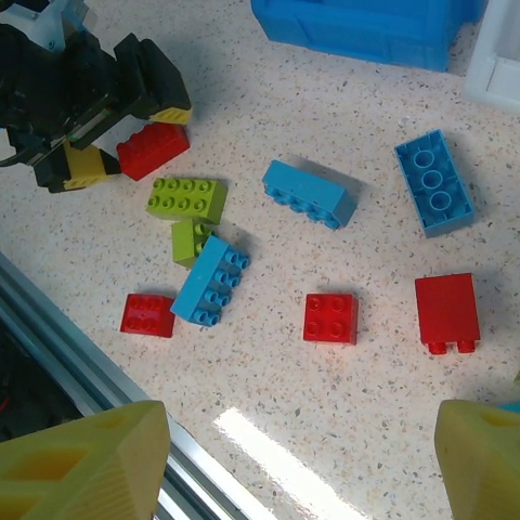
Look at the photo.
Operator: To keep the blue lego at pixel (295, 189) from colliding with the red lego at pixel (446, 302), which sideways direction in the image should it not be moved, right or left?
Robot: right
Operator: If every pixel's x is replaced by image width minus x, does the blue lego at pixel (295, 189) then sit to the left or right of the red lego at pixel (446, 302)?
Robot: right
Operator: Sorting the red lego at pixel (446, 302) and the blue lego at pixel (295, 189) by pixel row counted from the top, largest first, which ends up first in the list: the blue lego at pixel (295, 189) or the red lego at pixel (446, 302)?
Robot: the red lego
